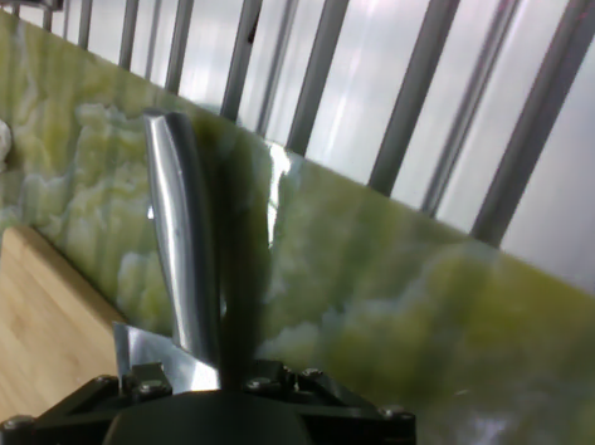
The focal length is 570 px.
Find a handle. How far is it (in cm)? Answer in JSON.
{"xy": [180, 194], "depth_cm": 24.8}
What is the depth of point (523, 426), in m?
0.185
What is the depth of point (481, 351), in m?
0.191
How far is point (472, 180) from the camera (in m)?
0.184
